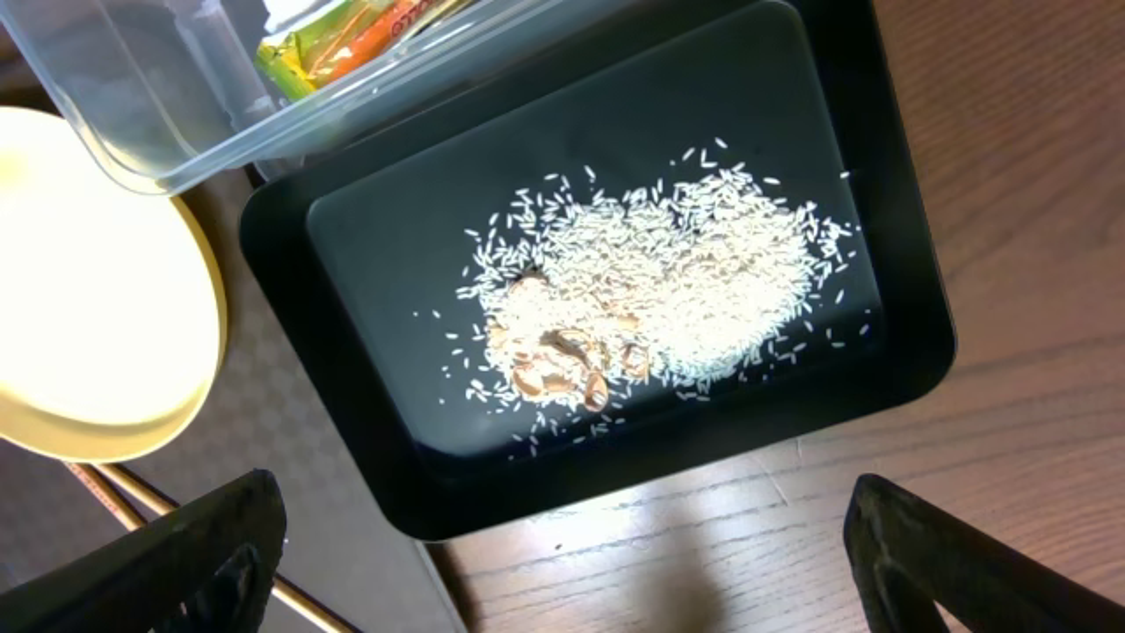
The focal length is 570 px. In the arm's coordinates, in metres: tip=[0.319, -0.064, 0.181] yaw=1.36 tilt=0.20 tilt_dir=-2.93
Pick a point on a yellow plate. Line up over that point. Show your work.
Yellow plate: at (111, 282)
Going straight down, the gripper lands at: (592, 293)
Offset right in the image ≈ -0.257 m
Offset up in the image ≈ -0.001 m
Image right, in the arm's axes = (cos(yaw), sin(yaw)) = (cos(1.36), sin(1.36)) = (0.209, 0.978)
Image up, in the arm's axes = (-sin(yaw), cos(yaw)) = (-0.978, 0.209)
Move = offset right × image right + offset up × image up = -0.257 × (0.209, 0.978) + (-0.001) × (-0.978, 0.209) = (-0.053, -0.252) m
Target = tip + move = (0.319, -0.064) + (-0.053, -0.252) = (0.266, -0.316) m
Length of the move = √((-0.053)² + (-0.252)²) = 0.258 m
Lined up before the move (within 0.02 m)? 0.258 ≥ 0.02, so no
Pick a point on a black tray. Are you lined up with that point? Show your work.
Black tray: at (760, 72)
Going straight down, the gripper lands at: (592, 293)
Offset right in the image ≈ 0.071 m
Offset up in the image ≈ 0.099 m
Image right, in the arm's axes = (cos(yaw), sin(yaw)) = (cos(1.36), sin(1.36)) = (0.209, 0.978)
Image up, in the arm's axes = (-sin(yaw), cos(yaw)) = (-0.978, 0.209)
Move = offset right × image right + offset up × image up = 0.071 × (0.209, 0.978) + 0.099 × (-0.978, 0.209) = (-0.082, 0.090) m
Target = tip + move = (0.319, -0.064) + (-0.082, 0.090) = (0.237, 0.026) m
Length of the move = √((-0.082)² + 0.090²) = 0.122 m
Lined up (within 0.02 m)? 0.122 ≥ 0.02, so no
